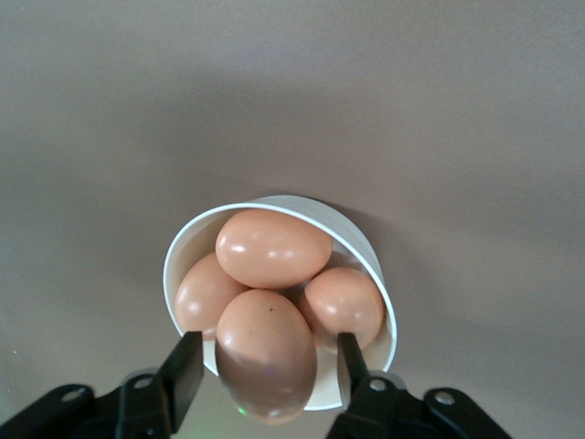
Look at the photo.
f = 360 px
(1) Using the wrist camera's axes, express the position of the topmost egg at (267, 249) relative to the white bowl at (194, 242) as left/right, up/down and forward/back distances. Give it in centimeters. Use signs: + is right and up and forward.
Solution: (4.0, -0.1, -3.0)
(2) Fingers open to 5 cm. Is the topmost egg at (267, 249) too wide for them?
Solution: No.
